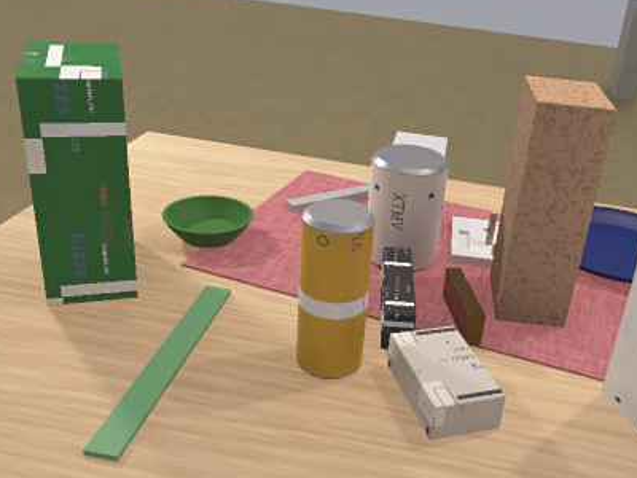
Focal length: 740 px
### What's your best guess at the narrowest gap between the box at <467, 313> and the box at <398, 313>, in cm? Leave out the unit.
3

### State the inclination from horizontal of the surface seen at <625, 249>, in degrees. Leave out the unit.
0

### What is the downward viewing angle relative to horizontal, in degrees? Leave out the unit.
27

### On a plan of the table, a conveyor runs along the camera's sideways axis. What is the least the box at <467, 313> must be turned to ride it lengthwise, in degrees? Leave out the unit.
85

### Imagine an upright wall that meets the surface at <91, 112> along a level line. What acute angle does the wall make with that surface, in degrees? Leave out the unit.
0

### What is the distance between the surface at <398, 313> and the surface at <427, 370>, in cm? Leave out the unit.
7

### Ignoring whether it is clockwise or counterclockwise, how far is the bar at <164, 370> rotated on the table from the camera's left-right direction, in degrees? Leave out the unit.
77

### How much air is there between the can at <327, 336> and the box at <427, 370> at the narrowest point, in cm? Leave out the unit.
2

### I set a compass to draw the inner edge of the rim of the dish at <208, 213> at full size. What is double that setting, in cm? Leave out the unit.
8

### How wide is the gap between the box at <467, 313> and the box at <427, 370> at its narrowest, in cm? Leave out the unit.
2

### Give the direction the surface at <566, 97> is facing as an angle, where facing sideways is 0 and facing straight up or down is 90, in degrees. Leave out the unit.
89

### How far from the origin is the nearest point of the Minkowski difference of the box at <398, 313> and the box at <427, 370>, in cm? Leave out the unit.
1

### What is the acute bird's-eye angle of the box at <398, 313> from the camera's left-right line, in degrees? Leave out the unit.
86

